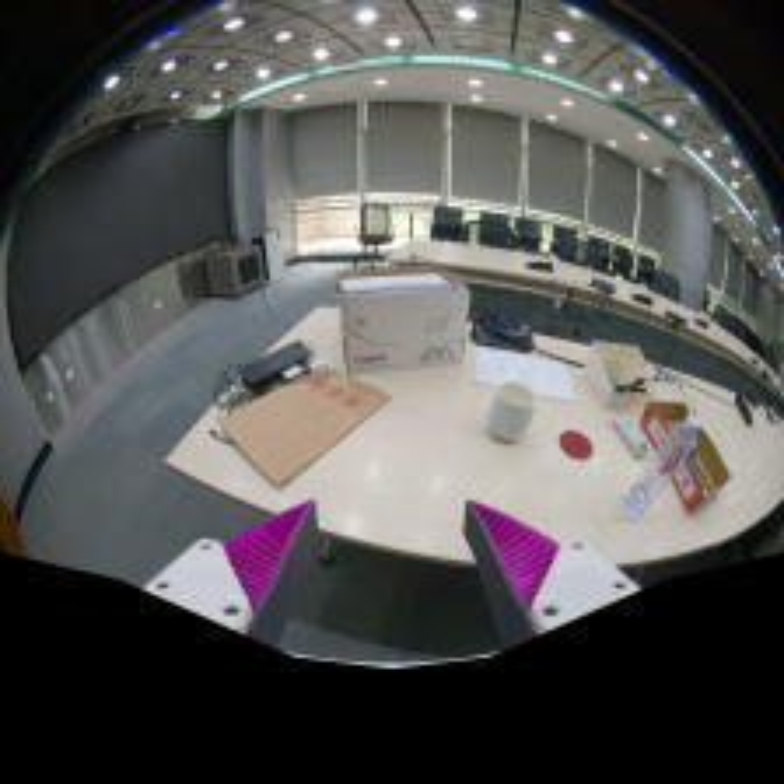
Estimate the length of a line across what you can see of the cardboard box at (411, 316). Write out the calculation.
Actual size ≈ 30.5 cm
Opposite edges: (344, 323), (466, 312)
Size in pixels = √((466 - 344)² + (323 - 312)²) = 122 px
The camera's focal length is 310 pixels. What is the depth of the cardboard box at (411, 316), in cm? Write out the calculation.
Depth = focal length × actual size / size in pixels = 310 × 30.5 / 122 = 77.5 cm
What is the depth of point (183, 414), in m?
1.699
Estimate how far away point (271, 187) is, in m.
3.615
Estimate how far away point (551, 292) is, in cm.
179.5
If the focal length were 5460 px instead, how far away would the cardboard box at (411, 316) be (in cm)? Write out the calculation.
Depth = focal length × actual size / size in pixels = 5460 × 30.5 / 122 = 1365.0 cm
